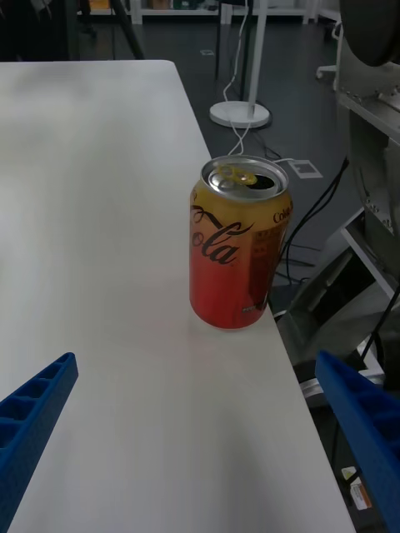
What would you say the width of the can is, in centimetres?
I'd put it at 6.2 centimetres.
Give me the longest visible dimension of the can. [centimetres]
Somewhere around 13.0 centimetres.
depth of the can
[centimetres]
Roughly 19.9 centimetres from the viewpoint.
